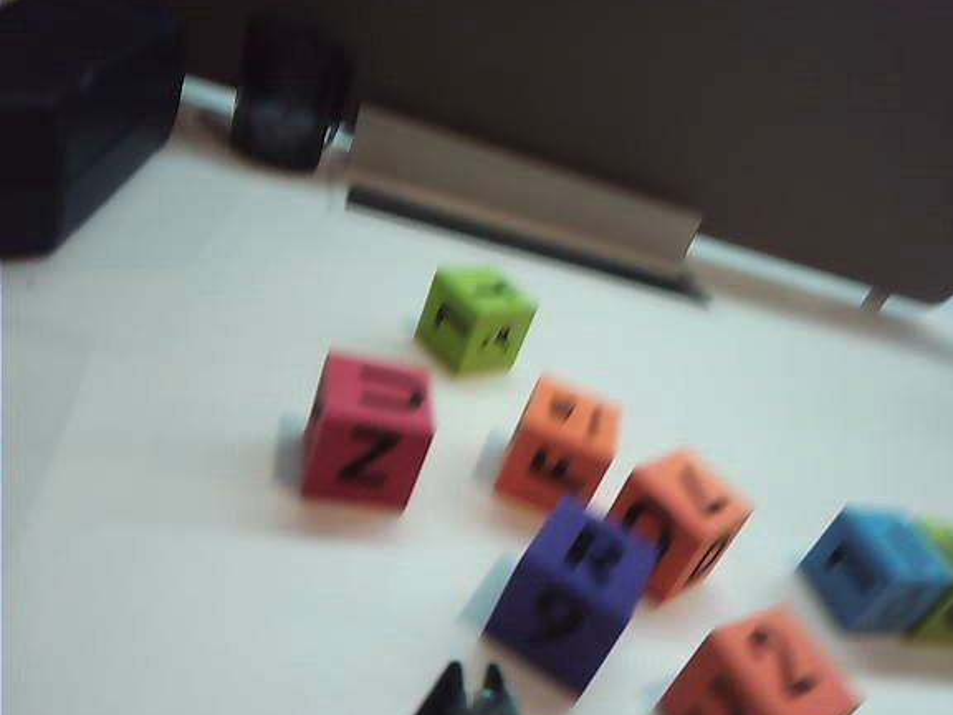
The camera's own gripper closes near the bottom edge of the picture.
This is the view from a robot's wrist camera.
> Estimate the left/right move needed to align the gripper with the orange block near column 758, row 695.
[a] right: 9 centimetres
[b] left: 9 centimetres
a
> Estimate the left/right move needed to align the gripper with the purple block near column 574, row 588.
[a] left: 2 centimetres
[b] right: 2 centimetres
b
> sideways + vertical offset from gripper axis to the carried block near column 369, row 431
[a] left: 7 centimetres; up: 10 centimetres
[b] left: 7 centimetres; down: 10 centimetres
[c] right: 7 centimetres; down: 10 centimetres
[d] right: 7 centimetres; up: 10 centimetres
b
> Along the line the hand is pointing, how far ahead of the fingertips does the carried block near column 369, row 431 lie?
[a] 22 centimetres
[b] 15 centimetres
a
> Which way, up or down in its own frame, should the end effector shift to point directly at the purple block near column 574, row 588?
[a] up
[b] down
b
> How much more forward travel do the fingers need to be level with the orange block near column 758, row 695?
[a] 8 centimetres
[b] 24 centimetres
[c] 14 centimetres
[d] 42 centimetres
c
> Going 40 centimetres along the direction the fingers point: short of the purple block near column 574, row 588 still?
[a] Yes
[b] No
b
